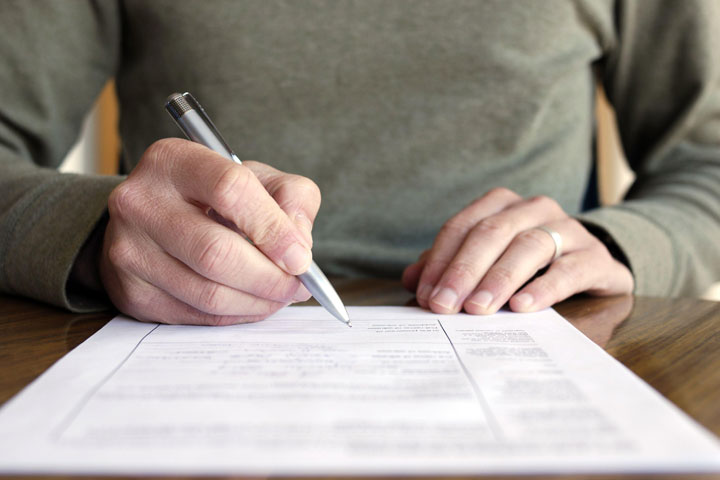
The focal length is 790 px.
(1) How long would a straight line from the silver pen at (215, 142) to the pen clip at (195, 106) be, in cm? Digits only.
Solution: 2
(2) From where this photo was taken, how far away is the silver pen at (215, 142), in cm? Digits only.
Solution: 37
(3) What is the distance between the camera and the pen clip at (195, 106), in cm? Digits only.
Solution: 37
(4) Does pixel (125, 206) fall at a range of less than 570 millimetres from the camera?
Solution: Yes.
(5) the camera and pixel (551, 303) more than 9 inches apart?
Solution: Yes.
